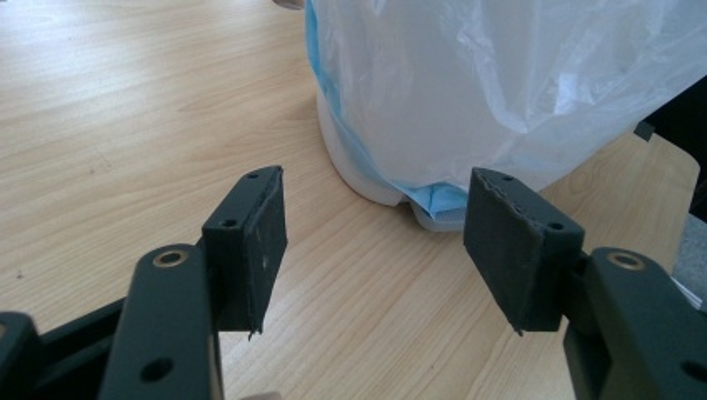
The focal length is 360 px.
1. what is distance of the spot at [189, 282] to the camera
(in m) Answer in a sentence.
The spot at [189, 282] has a depth from the camera of 0.067 m.
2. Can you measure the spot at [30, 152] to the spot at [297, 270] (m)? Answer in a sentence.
The direct distance between the spot at [30, 152] and the spot at [297, 270] works out to 0.201 m.
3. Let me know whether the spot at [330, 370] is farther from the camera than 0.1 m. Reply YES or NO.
YES.
